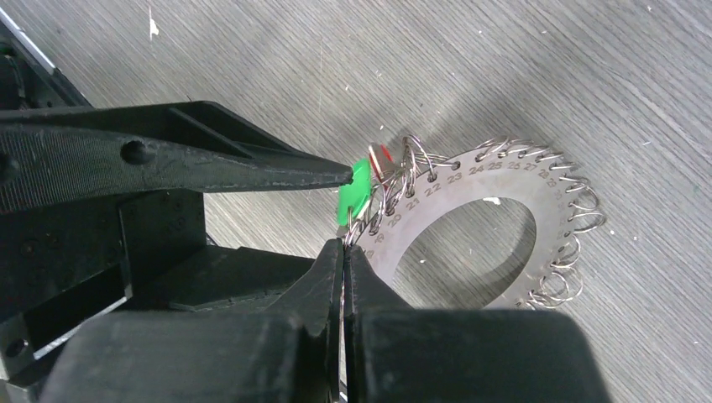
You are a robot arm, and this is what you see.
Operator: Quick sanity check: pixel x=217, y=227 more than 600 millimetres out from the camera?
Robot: No.
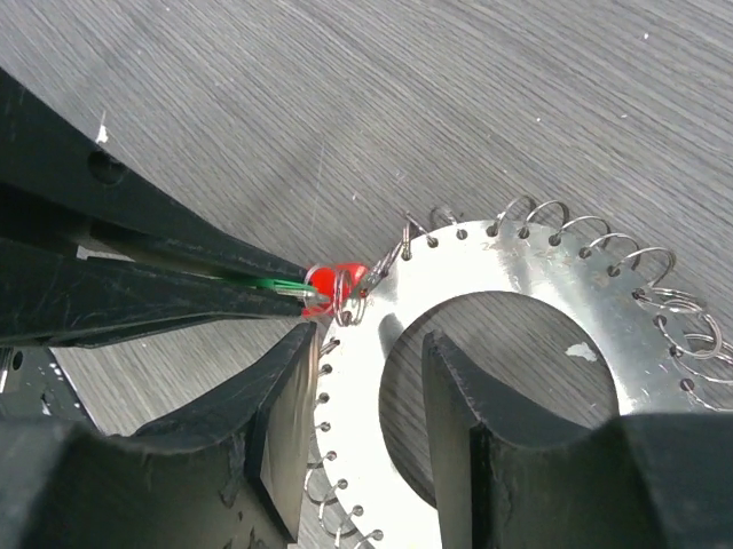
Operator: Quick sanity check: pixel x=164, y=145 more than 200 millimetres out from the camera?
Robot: Yes.
